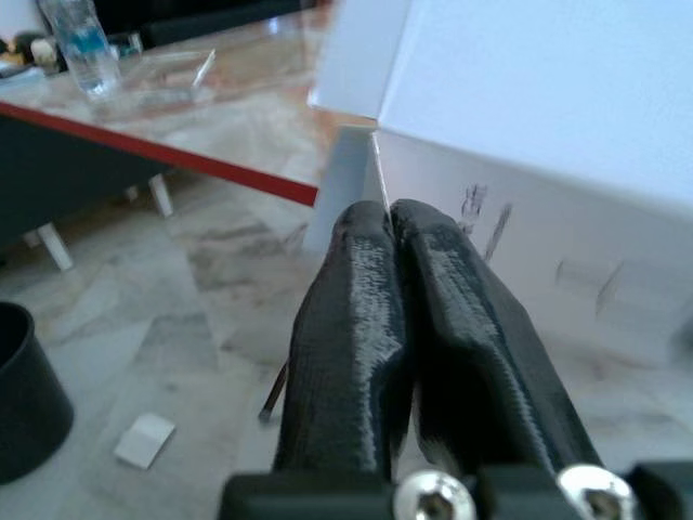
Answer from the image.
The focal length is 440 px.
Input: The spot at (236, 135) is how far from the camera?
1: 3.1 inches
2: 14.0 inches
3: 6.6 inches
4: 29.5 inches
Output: 2: 14.0 inches
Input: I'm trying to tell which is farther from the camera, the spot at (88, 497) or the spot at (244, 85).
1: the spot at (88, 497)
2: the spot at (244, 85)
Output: 1: the spot at (88, 497)
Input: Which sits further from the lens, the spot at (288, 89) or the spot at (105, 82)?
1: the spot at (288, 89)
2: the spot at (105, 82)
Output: 2: the spot at (105, 82)
